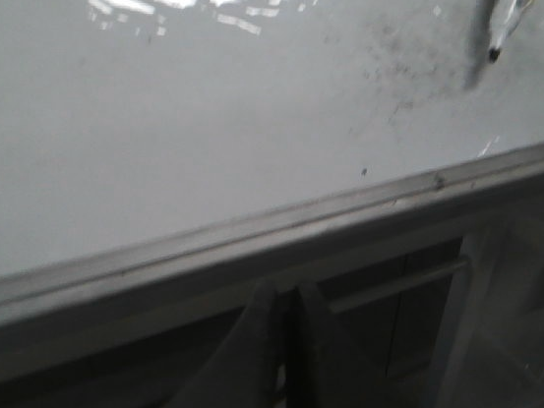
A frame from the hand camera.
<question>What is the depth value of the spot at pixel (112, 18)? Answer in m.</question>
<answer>About 0.21 metres</answer>
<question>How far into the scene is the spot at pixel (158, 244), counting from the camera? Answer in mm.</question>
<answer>About 209 millimetres</answer>
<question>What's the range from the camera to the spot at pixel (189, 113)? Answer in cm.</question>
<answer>About 22 centimetres</answer>
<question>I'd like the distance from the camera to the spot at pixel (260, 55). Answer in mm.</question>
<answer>About 233 millimetres</answer>
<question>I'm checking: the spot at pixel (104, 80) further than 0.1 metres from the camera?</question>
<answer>Yes</answer>
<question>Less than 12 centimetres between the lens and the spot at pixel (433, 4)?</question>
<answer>No</answer>
